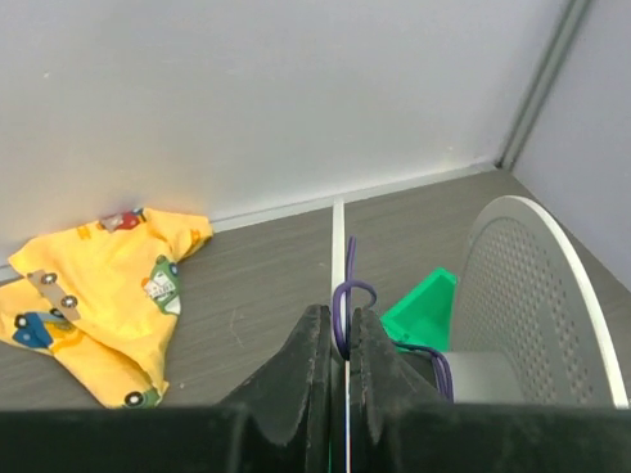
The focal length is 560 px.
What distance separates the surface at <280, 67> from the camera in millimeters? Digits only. 680
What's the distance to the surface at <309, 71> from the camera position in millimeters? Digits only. 700
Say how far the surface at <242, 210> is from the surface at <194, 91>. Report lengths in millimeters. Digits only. 207
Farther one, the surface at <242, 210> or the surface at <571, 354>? surface at <242, 210>
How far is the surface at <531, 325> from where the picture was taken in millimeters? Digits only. 176
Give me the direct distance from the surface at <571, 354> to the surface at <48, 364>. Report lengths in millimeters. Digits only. 585
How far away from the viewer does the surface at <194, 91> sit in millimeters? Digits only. 654
